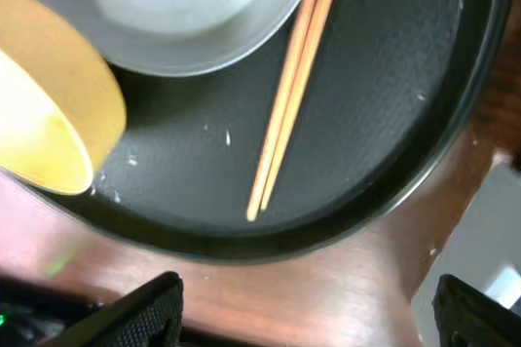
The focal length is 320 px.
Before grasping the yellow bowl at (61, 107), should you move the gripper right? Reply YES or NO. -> NO
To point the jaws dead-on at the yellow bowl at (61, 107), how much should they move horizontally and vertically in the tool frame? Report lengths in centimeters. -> left: 11.7 centimeters, then up: 3.8 centimeters
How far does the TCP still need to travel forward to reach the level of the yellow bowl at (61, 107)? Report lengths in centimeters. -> 7.6 centimeters
